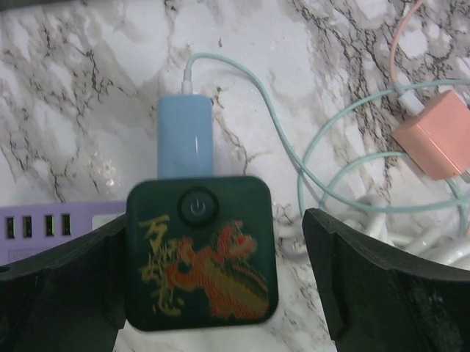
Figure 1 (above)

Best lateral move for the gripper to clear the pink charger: left.
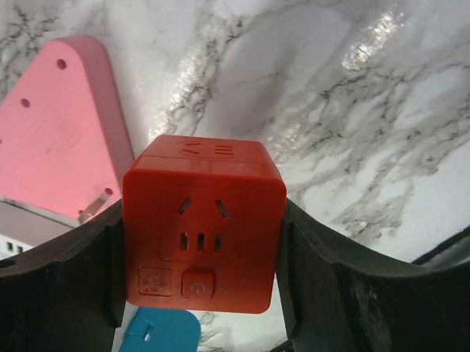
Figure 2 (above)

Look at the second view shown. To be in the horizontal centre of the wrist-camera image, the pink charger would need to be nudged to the right.
